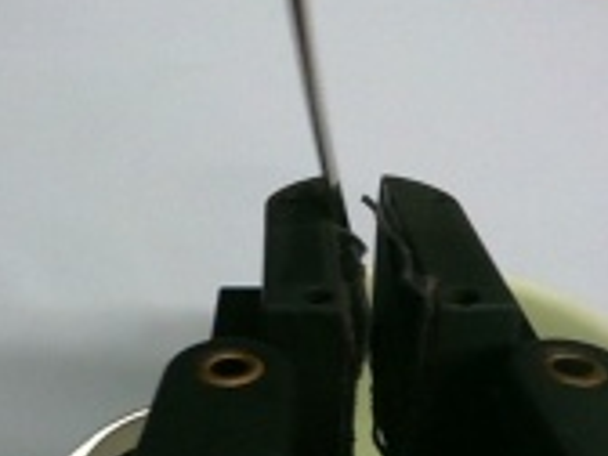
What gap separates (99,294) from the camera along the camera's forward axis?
0.685 feet

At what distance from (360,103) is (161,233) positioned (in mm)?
97

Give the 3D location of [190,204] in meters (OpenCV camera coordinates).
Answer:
(-0.034, -0.007, 0.236)

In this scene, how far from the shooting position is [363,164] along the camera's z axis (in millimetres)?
266

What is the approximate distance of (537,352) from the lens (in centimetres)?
7.6

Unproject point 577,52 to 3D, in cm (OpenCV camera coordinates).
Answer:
(11.9, -7.6, 34.4)

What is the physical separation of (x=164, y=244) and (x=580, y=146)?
170mm

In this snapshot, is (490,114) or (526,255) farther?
(490,114)

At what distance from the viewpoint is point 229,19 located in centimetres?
29.4

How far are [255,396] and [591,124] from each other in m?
0.28

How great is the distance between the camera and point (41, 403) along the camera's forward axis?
0.19 meters

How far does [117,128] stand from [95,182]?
0.02 metres

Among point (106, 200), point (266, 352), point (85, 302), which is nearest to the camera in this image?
point (266, 352)

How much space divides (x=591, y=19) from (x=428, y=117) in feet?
0.42

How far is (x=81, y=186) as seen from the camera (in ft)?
0.75

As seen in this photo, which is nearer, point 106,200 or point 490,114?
point 106,200

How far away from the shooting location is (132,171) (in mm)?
238

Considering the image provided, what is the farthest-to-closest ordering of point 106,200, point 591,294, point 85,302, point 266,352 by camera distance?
1. point 591,294
2. point 106,200
3. point 85,302
4. point 266,352

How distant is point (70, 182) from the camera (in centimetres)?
22.9

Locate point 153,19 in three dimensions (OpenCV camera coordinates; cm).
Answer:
(-5.5, -7.5, 28.3)

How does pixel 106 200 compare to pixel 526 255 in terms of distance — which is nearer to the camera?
pixel 106 200

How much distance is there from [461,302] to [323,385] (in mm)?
17

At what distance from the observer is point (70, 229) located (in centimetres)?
21.9
